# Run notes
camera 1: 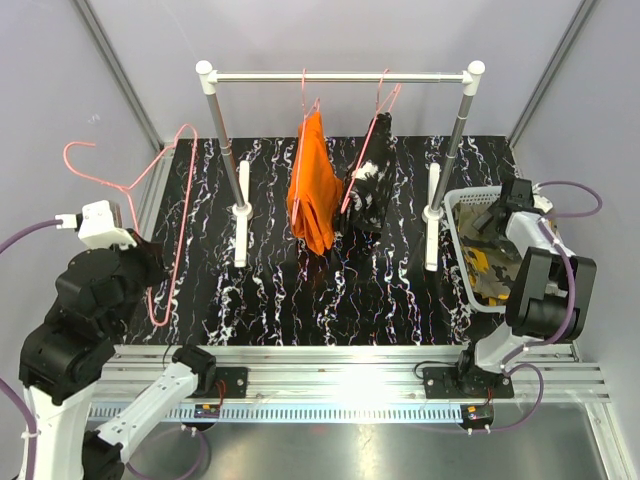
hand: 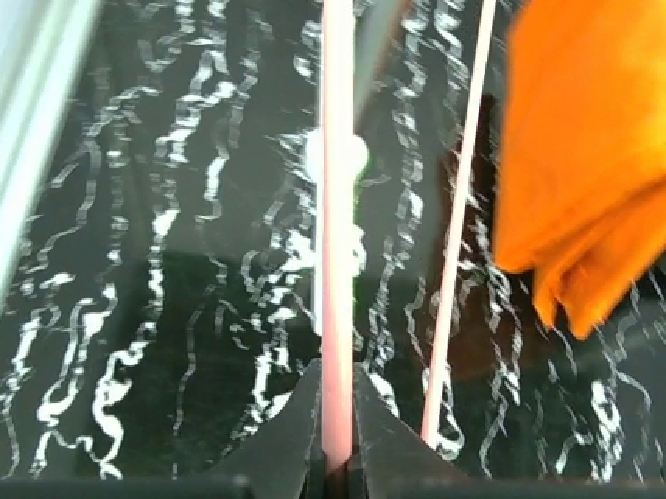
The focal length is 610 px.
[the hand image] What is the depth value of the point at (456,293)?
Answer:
574 millimeters.
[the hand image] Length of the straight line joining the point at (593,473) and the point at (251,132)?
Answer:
454 millimeters.
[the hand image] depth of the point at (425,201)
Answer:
613 millimeters.
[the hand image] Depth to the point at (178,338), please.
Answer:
511 millimeters.
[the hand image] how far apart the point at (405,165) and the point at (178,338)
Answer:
285 millimeters.
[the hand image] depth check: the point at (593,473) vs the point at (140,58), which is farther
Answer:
The point at (140,58).
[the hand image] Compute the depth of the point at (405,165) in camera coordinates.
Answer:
628 millimeters.
